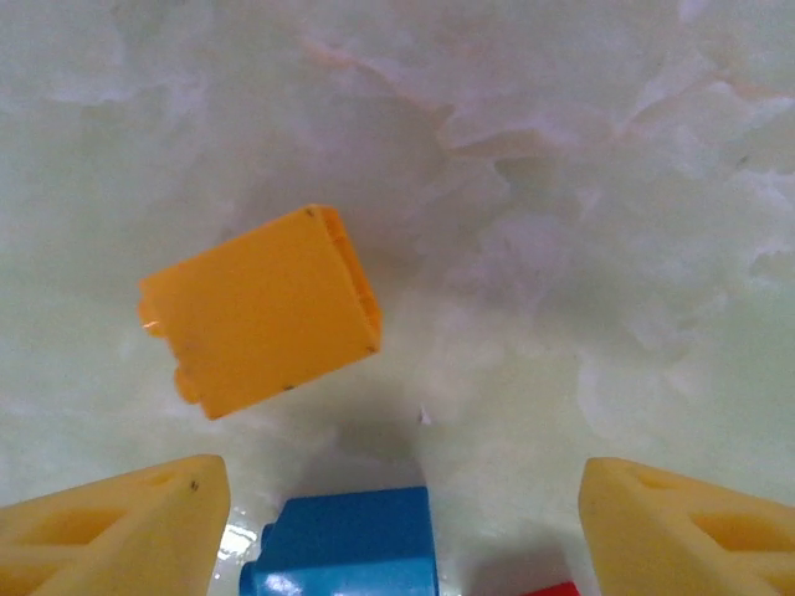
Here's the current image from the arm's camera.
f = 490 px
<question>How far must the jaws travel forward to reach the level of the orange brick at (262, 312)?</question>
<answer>2.0 centimetres</answer>
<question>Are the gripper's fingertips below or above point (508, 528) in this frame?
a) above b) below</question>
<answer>a) above</answer>
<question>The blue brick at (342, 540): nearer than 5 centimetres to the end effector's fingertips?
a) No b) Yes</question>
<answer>b) Yes</answer>
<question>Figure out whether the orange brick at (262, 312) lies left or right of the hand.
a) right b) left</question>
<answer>b) left</answer>
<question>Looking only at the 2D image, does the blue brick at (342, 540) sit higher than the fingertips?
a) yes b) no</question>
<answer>b) no</answer>
